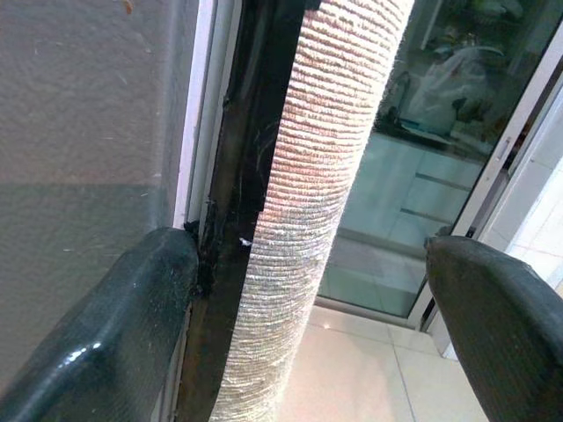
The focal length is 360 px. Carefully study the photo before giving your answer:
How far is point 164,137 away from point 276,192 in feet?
0.101

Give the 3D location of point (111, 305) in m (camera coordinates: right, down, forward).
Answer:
(-0.030, 0.016, 0.062)

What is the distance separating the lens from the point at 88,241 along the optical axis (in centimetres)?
10.0

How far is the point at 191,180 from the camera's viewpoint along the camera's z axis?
0.286ft

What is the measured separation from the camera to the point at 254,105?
0.257 feet

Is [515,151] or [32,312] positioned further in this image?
[515,151]

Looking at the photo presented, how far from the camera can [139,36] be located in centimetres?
7.8

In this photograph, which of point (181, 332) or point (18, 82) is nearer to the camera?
point (18, 82)

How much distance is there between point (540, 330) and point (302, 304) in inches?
2.60

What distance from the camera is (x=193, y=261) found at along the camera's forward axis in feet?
0.298

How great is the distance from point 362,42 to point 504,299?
0.060 m

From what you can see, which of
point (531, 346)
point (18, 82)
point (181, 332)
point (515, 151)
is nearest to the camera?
point (531, 346)

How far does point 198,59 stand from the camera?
0.076 meters

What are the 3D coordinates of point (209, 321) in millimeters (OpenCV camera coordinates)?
(-20, 30, 98)

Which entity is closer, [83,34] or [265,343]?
[83,34]

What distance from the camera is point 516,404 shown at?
6.3 centimetres

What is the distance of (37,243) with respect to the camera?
10.3 centimetres

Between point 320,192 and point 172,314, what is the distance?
0.151 ft

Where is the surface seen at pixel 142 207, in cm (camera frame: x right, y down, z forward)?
(-3.7, -0.1, 9.5)

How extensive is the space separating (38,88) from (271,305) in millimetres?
80

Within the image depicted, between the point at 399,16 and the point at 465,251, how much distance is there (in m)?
0.057

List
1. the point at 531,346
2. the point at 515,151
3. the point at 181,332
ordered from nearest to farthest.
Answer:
the point at 531,346, the point at 181,332, the point at 515,151

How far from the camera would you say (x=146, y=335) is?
0.216 feet
